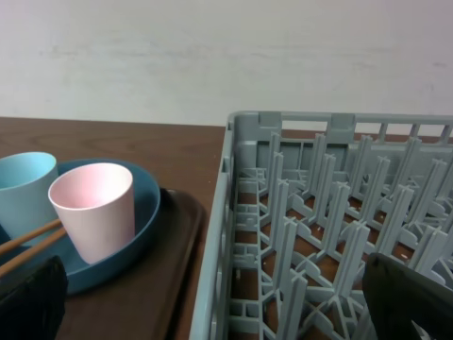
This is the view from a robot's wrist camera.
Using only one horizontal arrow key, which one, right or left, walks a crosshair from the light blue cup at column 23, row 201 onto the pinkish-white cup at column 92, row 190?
Right.
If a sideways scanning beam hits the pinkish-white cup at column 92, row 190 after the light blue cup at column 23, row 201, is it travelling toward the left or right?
Right.
